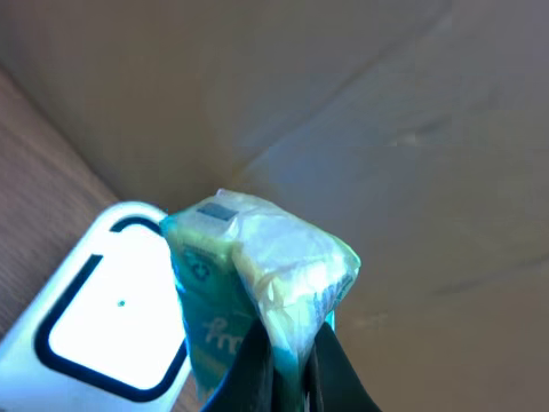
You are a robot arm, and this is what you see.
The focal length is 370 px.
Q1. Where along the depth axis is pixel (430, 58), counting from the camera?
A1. about 170 mm

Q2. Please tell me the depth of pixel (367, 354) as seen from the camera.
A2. about 285 mm

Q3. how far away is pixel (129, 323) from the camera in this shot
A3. about 198 mm

